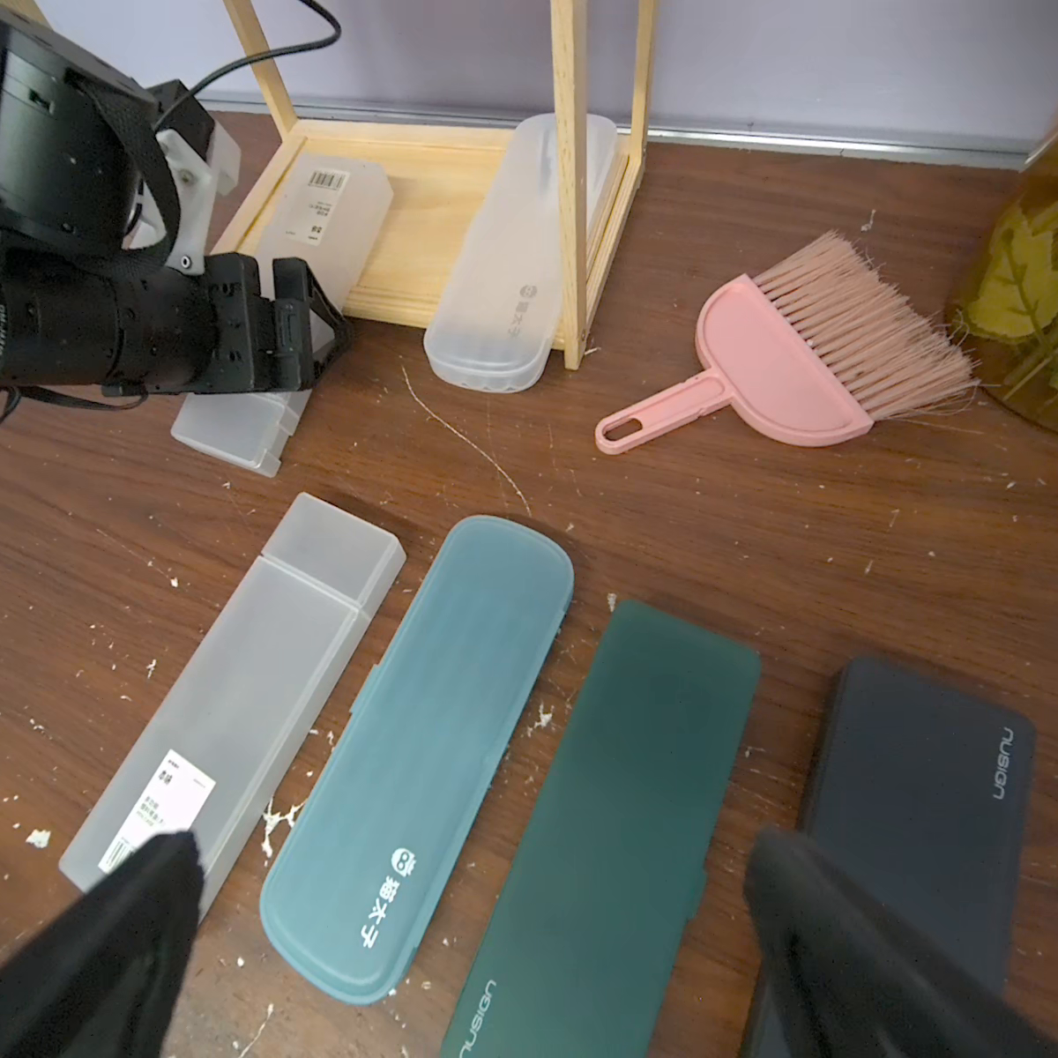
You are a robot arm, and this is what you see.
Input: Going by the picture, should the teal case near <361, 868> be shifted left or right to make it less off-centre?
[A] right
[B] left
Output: [A] right
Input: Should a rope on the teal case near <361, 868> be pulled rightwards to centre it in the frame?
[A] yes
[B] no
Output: [A] yes
